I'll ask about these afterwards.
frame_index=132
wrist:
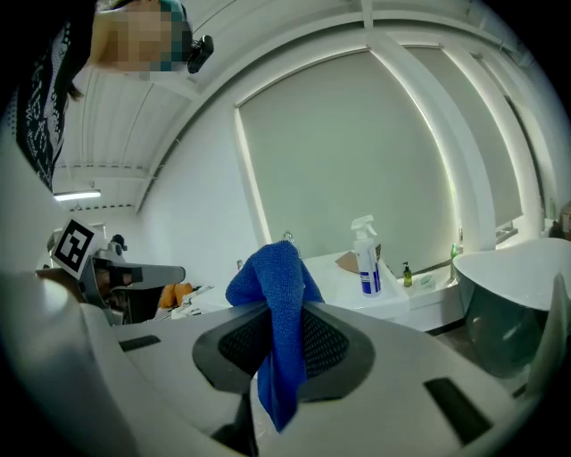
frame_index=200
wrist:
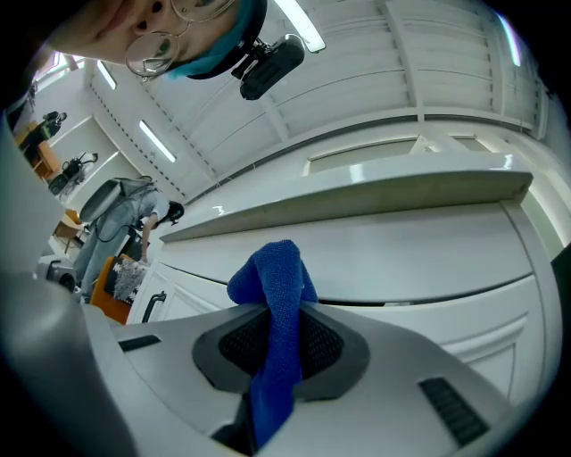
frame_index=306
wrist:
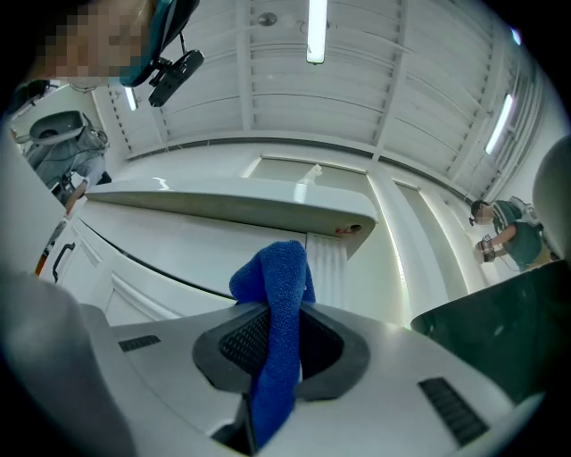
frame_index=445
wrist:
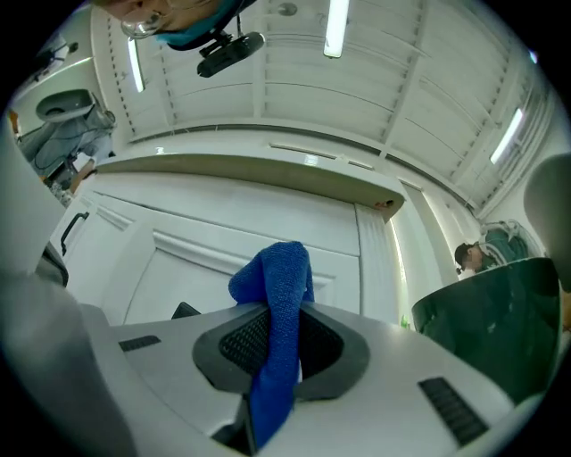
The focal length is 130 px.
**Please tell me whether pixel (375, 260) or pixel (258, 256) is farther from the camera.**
pixel (375, 260)

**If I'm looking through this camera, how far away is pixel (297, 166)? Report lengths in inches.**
7.0

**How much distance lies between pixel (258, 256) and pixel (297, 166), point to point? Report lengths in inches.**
5.5

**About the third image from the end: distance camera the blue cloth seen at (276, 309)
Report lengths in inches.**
3.4

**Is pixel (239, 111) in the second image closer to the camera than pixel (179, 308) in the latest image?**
nope

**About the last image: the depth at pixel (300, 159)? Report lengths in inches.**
7.2

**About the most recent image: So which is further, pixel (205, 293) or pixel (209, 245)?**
pixel (209, 245)

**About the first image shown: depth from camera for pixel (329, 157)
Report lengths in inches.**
35.4

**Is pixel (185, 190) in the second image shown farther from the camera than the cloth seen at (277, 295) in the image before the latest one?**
yep

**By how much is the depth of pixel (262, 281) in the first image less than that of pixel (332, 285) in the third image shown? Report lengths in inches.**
1.3

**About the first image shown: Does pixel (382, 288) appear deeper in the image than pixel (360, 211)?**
nope

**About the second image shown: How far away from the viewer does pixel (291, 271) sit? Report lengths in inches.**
3.8

